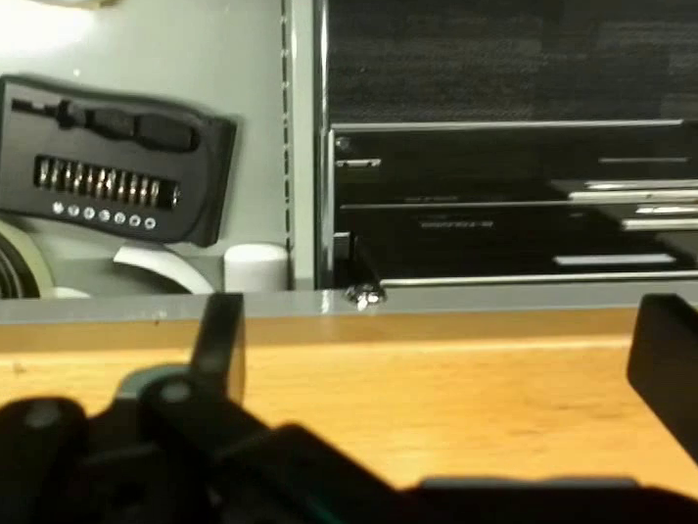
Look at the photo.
> Which is nearest the camera out of the surface at (2,484) and the surface at (471,414)?
The surface at (2,484)
> distance the surface at (2,484) and the surface at (105,91)
363 millimetres
> What is the depth value of the surface at (273,520)?
87 millimetres
